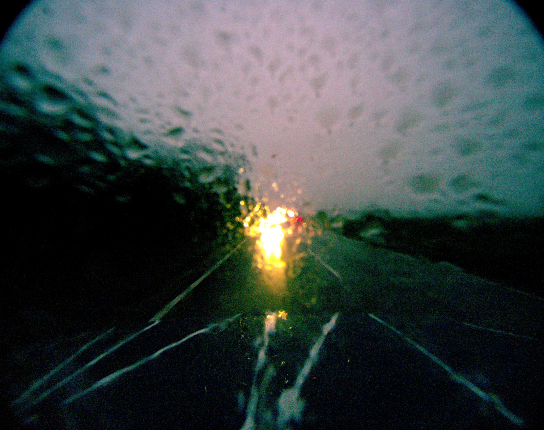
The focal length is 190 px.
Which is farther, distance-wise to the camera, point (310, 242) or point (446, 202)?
point (310, 242)

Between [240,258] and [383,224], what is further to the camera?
[383,224]

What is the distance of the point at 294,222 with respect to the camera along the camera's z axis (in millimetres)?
32871

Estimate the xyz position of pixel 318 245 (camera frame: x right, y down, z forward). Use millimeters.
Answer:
(2490, 1555, 10384)

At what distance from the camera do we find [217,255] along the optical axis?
8.82 metres

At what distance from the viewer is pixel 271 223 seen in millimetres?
27891

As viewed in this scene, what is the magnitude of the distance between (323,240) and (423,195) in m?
10.8

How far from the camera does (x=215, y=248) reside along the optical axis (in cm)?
1080

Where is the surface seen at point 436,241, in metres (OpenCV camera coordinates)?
(15.33, 2.24, 17.94)

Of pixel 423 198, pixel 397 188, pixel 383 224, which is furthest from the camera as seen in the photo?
pixel 383 224

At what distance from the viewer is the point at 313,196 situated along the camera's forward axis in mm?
2558

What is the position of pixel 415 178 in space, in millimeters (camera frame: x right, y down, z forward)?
(1541, -419, 2075)

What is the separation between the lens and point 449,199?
1937mm

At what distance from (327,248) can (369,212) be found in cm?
1018

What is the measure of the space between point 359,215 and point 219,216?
1997 centimetres

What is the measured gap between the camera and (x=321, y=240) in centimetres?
1257

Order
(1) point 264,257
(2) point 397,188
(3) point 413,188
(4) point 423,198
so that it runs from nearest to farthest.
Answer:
(4) point 423,198
(3) point 413,188
(2) point 397,188
(1) point 264,257

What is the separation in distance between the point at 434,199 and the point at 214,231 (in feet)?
71.6

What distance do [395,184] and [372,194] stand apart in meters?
0.26

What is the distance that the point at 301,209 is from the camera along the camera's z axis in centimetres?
246

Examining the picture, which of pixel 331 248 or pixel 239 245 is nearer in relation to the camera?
pixel 331 248

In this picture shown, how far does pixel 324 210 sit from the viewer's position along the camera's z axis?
8.16 ft

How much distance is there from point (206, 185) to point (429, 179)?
1869cm
